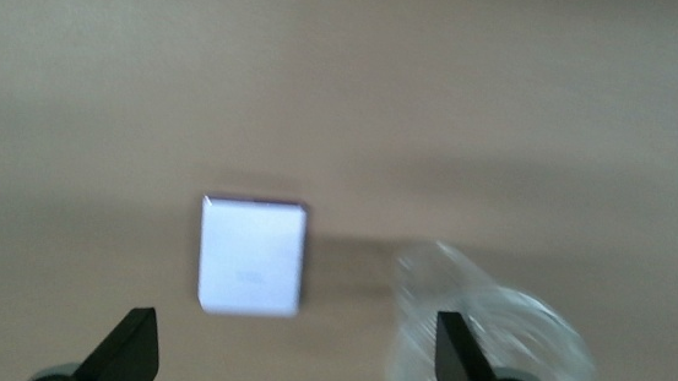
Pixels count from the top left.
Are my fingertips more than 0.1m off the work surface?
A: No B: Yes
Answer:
B
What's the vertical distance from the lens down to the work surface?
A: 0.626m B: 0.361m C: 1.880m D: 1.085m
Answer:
B
